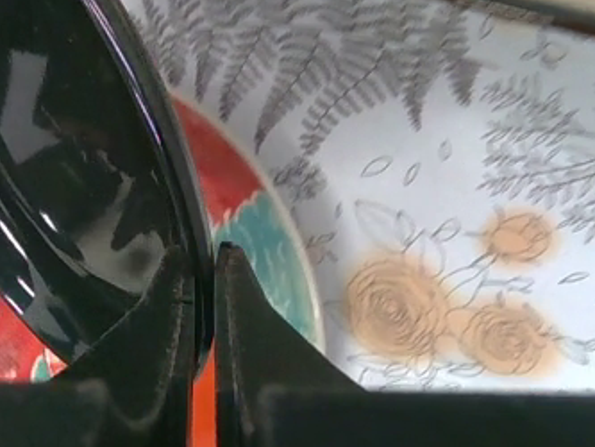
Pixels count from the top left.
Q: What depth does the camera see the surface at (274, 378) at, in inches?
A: 3.2 in
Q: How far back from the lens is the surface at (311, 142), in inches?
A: 10.9 in
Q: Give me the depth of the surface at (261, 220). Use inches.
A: 10.6 in
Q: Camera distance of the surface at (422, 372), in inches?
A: 11.3 in
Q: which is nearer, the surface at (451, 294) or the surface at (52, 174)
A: the surface at (52, 174)
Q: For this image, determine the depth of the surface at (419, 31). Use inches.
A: 9.8 in
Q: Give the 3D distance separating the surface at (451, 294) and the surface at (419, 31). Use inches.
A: 3.8 in
